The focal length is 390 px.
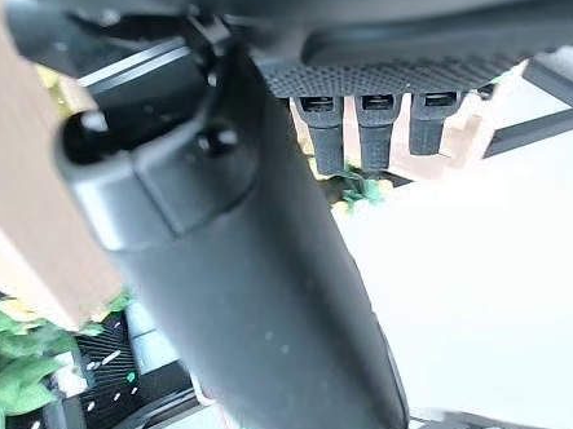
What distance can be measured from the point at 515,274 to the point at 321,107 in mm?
899

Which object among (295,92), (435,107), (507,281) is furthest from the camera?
(507,281)

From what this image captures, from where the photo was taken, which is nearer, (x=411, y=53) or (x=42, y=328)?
(x=411, y=53)

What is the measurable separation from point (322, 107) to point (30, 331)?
15.01 inches

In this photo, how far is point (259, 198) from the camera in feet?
0.20

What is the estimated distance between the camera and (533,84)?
2.111ft

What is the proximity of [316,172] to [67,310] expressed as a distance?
0.24 meters

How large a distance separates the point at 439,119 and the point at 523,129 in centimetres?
49.5

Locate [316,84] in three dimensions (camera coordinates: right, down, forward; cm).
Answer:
(0.6, -2.8, 8.2)

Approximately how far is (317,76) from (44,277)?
268mm

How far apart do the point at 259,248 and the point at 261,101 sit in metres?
0.02

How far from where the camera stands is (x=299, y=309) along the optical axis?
6.8 centimetres

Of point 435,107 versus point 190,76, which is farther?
point 435,107

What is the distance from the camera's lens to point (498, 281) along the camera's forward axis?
35.35 inches

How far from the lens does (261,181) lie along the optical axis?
60 mm

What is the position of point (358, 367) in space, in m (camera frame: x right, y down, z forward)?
(0.015, 0.032, 0.080)

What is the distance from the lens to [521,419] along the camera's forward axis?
952mm

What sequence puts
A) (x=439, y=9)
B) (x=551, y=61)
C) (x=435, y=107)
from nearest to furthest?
(x=439, y=9)
(x=435, y=107)
(x=551, y=61)

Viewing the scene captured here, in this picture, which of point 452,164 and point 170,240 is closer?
point 170,240

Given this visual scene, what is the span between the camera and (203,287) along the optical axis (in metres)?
0.06

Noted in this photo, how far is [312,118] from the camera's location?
0.13 m

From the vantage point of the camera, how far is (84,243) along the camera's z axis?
0.958 ft

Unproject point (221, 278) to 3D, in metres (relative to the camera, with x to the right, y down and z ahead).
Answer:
(-0.010, 0.010, 0.063)
